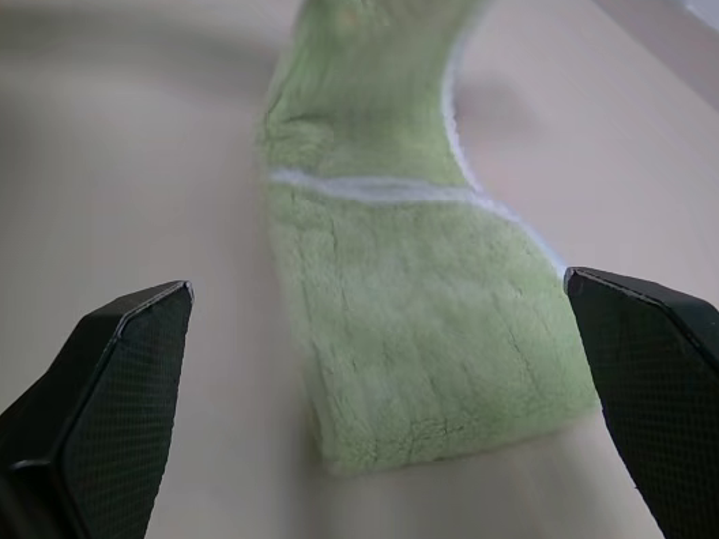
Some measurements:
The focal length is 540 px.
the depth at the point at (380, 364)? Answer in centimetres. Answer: It's about 19.4 centimetres away.
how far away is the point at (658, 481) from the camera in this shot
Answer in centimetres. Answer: Roughly 7.7 centimetres from the viewpoint.
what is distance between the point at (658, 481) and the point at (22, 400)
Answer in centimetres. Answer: Around 8.4 centimetres.
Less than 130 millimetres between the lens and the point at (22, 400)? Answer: yes
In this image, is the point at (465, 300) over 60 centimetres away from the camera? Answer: no
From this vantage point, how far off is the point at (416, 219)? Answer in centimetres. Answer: The point at (416, 219) sits about 24.7 centimetres away.
